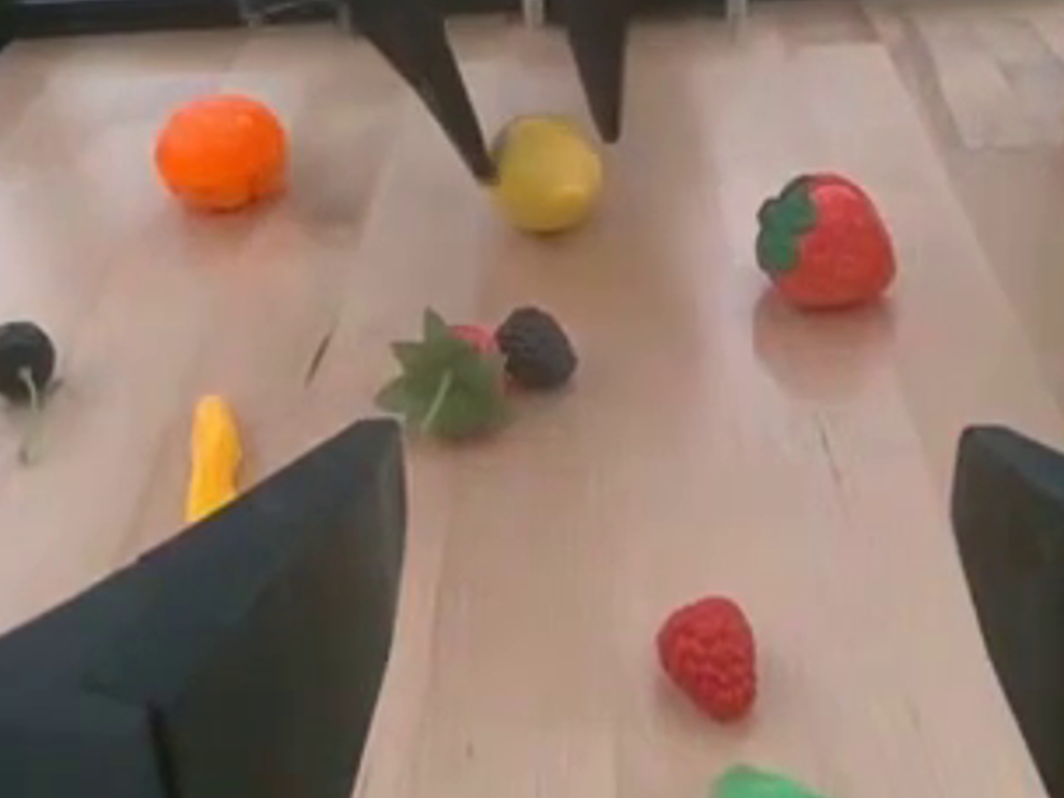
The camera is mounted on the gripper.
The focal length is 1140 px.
[INFO] the red raspberry grip opening: 0.9 in
